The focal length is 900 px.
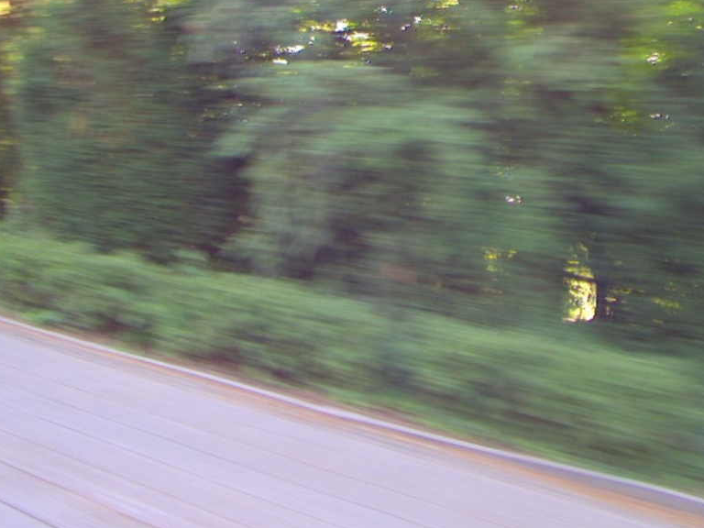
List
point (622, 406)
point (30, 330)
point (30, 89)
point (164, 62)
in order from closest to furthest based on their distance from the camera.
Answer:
point (622, 406) < point (30, 330) < point (164, 62) < point (30, 89)

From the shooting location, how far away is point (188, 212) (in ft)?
30.3

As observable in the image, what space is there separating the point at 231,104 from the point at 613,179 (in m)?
3.74

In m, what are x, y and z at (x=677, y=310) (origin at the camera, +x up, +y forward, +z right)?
(-0.33, 6.58, 2.42)

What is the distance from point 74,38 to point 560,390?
6392 millimetres

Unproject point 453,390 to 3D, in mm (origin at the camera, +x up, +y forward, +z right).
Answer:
(-771, 5704, 646)

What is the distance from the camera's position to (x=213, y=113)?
29.6 ft

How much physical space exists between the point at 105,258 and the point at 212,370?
10.1 ft

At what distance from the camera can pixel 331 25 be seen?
8012 mm

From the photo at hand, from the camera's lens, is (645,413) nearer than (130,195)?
Yes

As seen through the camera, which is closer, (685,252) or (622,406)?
(622,406)

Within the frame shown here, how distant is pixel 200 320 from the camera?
725 centimetres

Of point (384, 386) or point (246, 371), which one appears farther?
point (246, 371)

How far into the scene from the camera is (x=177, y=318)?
7.37 metres

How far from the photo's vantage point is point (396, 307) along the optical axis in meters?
7.47

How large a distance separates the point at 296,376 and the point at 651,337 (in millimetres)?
2731

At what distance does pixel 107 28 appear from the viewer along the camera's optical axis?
30.4 ft

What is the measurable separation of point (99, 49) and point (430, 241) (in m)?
4.46

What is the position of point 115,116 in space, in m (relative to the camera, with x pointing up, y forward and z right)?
(1.41, 9.09, -2.33)

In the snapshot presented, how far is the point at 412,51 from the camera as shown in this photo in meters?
8.00

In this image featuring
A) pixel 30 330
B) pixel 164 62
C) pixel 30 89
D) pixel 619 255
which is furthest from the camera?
pixel 30 89

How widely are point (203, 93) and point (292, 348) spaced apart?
3.41 m

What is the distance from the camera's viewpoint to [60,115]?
9680 mm
